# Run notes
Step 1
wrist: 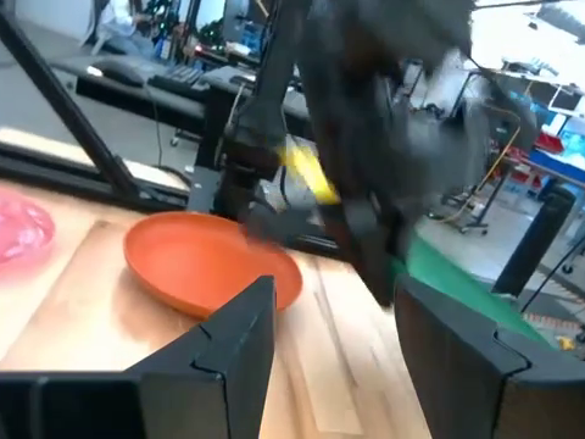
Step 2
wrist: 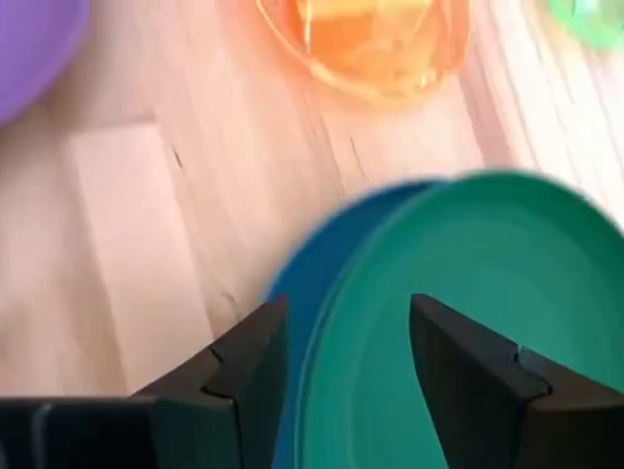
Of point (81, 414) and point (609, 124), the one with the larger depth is point (609, 124).
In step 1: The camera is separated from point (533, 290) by 3.406 meters.
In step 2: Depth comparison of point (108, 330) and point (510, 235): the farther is point (510, 235).
